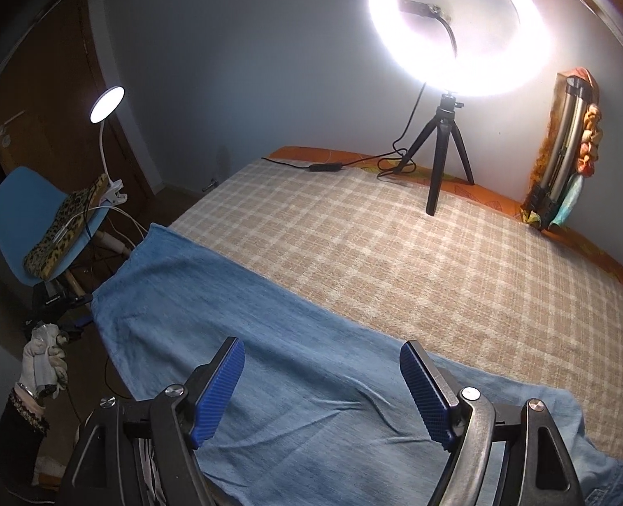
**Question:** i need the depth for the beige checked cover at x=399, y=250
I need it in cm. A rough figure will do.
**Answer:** About 34 cm

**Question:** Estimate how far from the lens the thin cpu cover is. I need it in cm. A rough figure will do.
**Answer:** I don't see any thin cpu cover in this image.

